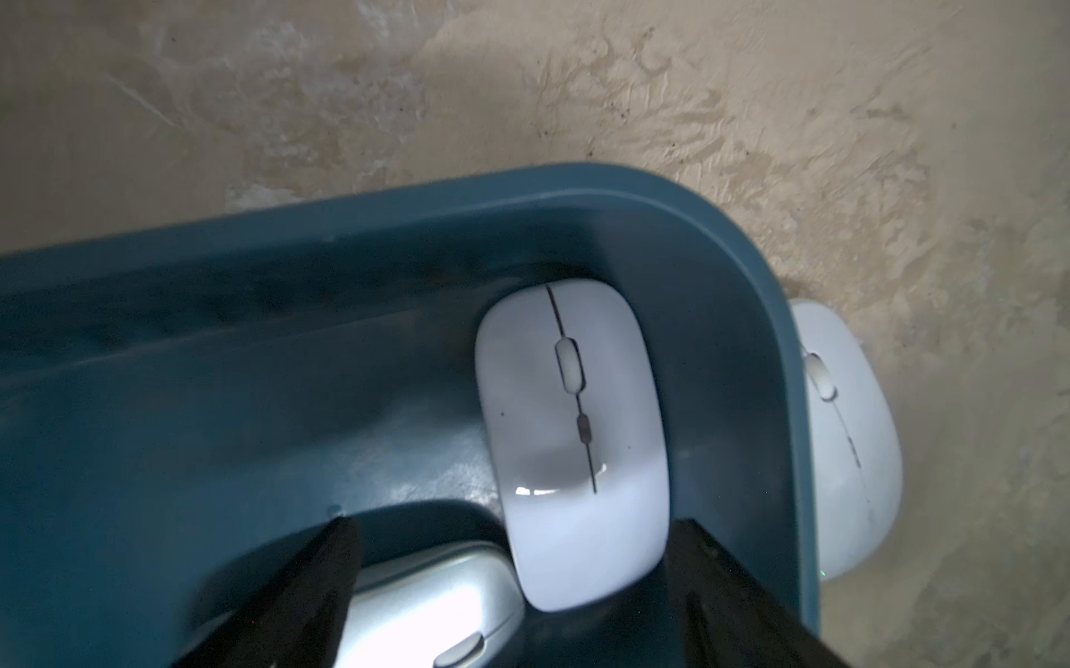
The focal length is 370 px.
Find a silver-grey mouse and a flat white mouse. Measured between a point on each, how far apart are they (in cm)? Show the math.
Silver-grey mouse: pixel (433, 613), depth ≈ 11.7 cm
Flat white mouse: pixel (570, 427), depth ≈ 11.1 cm
Difference in the image plane ≈ 7.0 cm
Depth difference = 11.7 - 11.1 = 0.6 cm
Straight-line distance = √(difference in the image plane² + depth difference²) = √(7.0² + 0.6²) = 7.0 cm
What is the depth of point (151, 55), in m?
0.098
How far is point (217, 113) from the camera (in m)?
0.103
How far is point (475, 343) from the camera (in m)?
0.124
